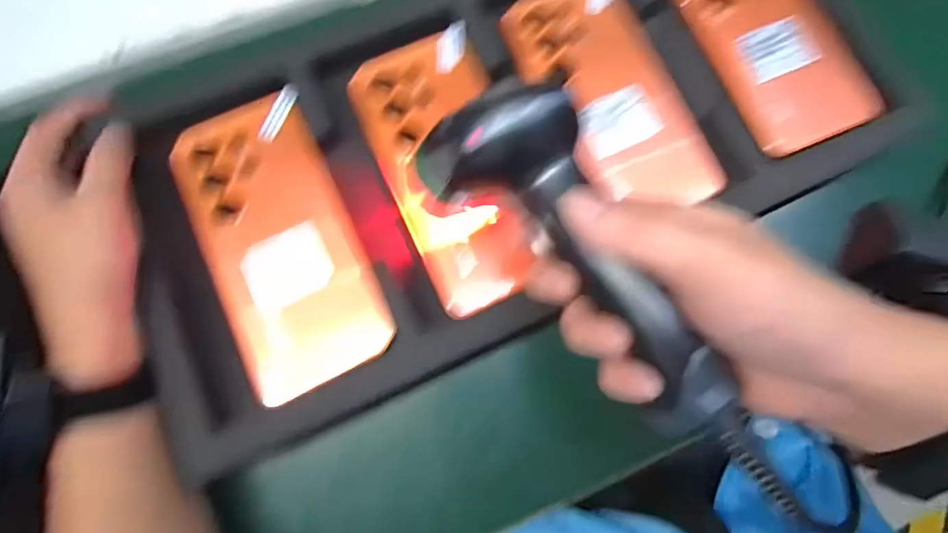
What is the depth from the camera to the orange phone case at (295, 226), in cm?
30.5
